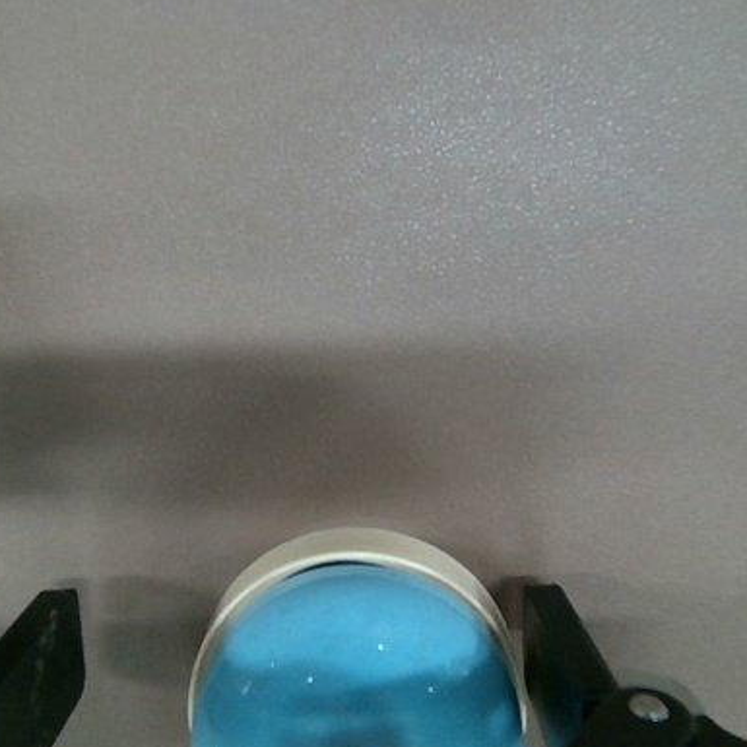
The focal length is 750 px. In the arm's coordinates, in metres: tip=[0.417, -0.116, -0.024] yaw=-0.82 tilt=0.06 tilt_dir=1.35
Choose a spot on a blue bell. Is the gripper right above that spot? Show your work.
Blue bell: pixel (357, 676)
Where the gripper would land: (302, 602)
Gap right in the picture ≈ 0.013 m
Gap up in the picture ≈ 0.005 m (measured in the arm's xy plane; from this camera angle, the point appears below the landing spot)
Picture right, in the arm's axes = (cos(yaw), sin(yaw)) = (cos(-0.82), sin(-0.82)) = (0.682, -0.731)
Picture up, in the arm's axes = (-sin(yaw), cos(yaw)) = (0.731, 0.682)
Move = gap right × picture right + gap up × picture up = 0.013 × (0.682, -0.731) + 0.005 × (0.731, 0.682) = (0.013, -0.006) m
New position = tip + move = (0.417, -0.116) + (0.013, -0.006) = (0.430, -0.122) m
Length of the move = √(0.013² + (-0.006)²) = 0.014 m
Lined up (within 0.02 m)? 0.014 < 0.02, so yes
